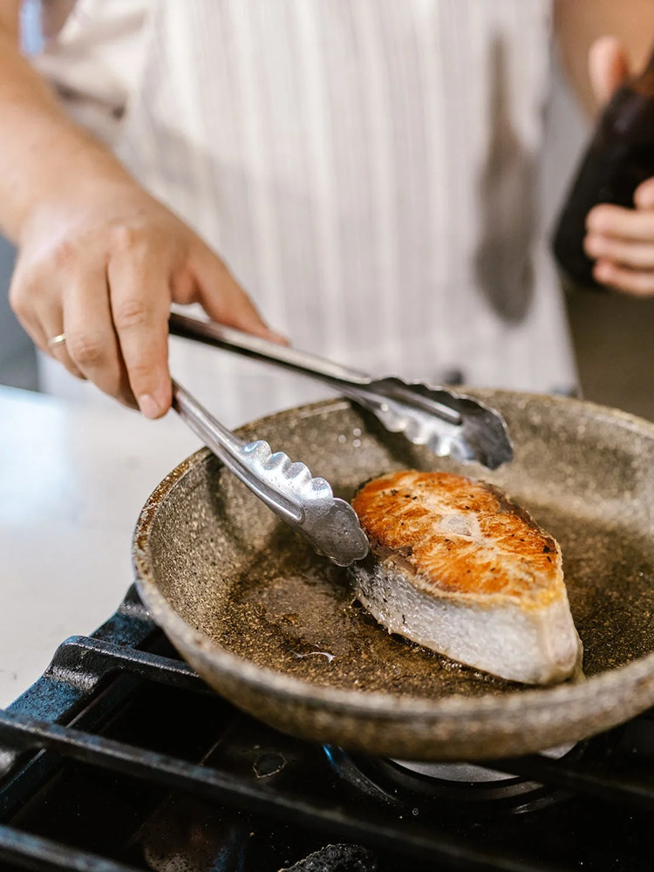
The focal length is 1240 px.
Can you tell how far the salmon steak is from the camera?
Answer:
about 0.534 m
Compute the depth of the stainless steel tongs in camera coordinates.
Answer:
about 0.649 m
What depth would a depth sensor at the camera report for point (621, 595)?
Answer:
about 0.576 m
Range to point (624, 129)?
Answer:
about 0.801 m
